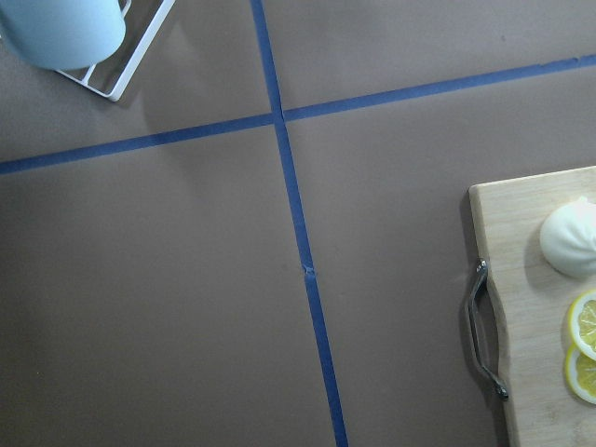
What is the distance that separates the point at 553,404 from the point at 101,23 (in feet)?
1.426

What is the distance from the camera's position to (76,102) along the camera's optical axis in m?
0.366

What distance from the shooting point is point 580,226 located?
0.324 meters

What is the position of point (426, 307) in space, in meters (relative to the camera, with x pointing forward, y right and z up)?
(0.369, 0.109, -0.071)

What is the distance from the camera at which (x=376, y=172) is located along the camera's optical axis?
0.371 metres

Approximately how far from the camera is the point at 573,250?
12.73 inches

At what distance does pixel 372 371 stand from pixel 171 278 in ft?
0.612

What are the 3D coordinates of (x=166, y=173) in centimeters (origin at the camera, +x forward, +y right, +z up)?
(36.6, -11.2, 4.4)

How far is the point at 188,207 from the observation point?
366 mm

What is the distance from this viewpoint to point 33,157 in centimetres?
36.4

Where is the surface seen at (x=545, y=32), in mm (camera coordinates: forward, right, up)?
(378, 218, 170)

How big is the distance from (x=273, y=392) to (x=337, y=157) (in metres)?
0.206

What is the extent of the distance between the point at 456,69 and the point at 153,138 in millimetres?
268

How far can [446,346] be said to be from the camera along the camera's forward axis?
36.9cm

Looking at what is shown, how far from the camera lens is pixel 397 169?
372 millimetres

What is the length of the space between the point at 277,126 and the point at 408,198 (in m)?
0.128

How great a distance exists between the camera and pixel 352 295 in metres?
0.368

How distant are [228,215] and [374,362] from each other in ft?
0.578
